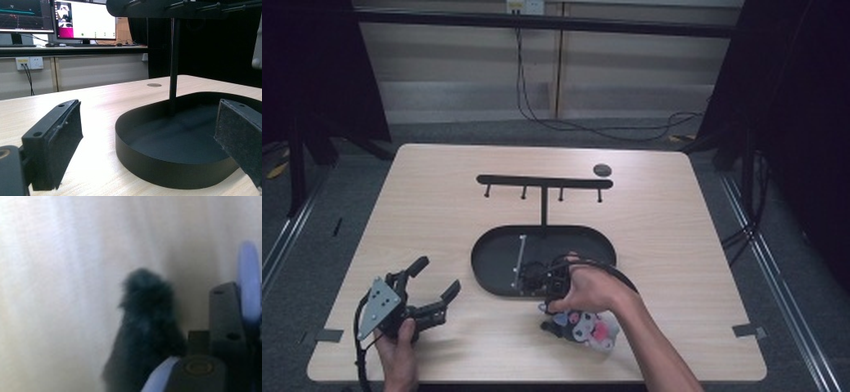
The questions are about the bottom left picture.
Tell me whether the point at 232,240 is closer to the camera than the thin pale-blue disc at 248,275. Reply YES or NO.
NO

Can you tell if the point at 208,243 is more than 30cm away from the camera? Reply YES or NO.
NO

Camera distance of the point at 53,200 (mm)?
131mm from the camera.

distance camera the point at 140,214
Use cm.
The depth is 12.2cm.

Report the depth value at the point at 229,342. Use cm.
It's roughly 7.4cm from the lens.

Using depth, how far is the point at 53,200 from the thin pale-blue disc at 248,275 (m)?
Just about 0.077m.

